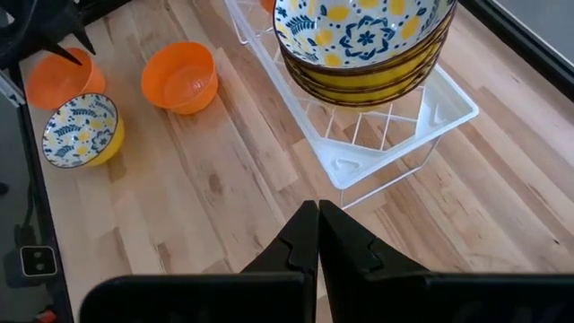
i need the depth for the spot at (327, 97)
Answer:
Roughly 20.5 cm
Report the depth value at the spot at (441, 279).
Answer:
Roughly 3.5 cm
Q: distance between the spot at (441, 279) and the spot at (160, 204)?
Answer:
Roughly 44.6 cm
Checking: how far is the spot at (408, 193) from my camera right now?
Answer:
Roughly 37.6 cm
Which is nearer to the camera, would you say: the spot at (501, 141) or the spot at (284, 20)?
Answer:
The spot at (284, 20)
